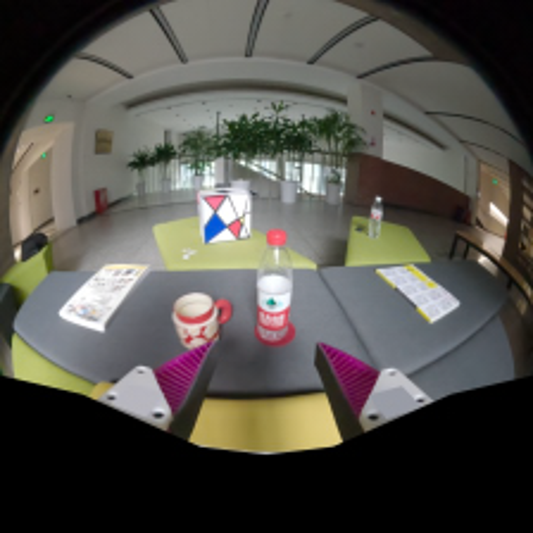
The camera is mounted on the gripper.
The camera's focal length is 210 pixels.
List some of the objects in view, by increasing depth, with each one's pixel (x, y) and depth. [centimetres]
1. plastic water bottle: [274, 272], 34.6 cm
2. red and white mug: [196, 317], 35.4 cm
3. white booklet: [96, 301], 46.1 cm
4. yellow and white booklet: [431, 301], 51.1 cm
5. colorful geometric paper bag: [224, 212], 82.9 cm
6. plastic water bottle: [377, 215], 99.5 cm
7. green potted plant: [243, 139], 300.0 cm
8. green potted plant: [298, 136], 325.2 cm
9. red fire extinguisher box: [101, 196], 346.9 cm
10. green potted plant: [139, 162], 472.0 cm
11. green potted plant: [198, 148], 507.2 cm

